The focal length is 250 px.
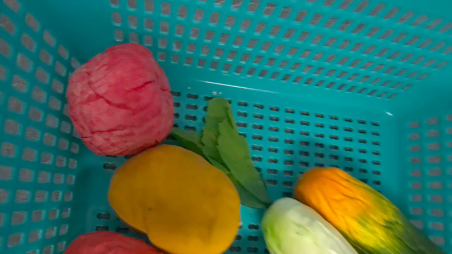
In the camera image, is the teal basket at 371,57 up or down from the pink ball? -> Up
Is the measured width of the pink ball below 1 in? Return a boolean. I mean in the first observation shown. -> False
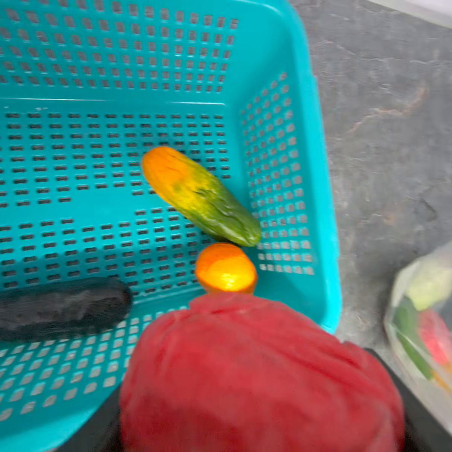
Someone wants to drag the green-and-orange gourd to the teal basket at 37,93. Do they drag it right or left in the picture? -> Left
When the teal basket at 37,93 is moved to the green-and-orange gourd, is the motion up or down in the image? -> Down
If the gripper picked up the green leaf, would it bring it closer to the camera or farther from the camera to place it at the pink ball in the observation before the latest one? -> Closer
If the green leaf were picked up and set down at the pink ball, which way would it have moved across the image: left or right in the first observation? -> Left
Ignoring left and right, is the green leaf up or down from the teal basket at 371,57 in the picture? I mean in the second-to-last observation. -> Down
